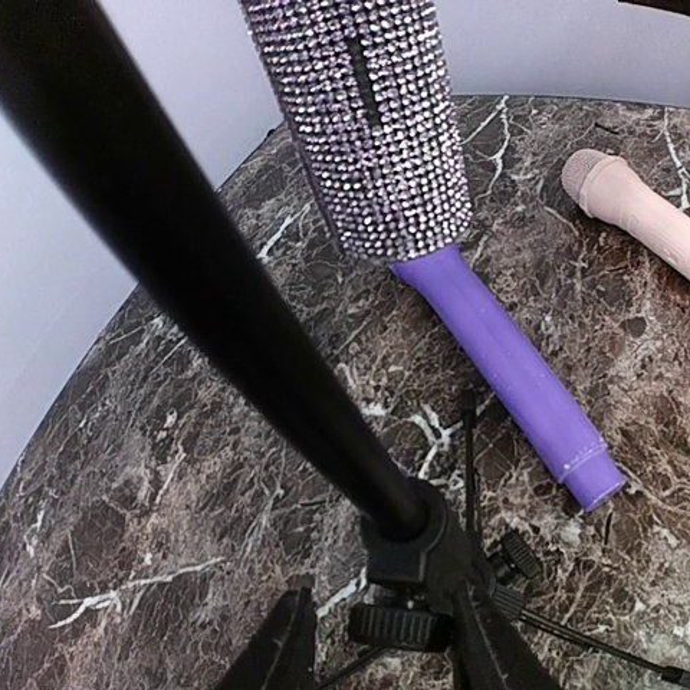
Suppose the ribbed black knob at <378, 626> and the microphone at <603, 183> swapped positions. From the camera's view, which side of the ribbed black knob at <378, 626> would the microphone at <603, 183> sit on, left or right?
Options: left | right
left
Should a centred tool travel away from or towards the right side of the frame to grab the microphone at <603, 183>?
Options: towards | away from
towards
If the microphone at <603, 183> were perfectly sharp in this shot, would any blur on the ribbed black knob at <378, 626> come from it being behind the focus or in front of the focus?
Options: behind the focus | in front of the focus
in front of the focus
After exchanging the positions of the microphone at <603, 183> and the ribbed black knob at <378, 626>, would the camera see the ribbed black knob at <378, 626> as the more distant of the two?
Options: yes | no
yes
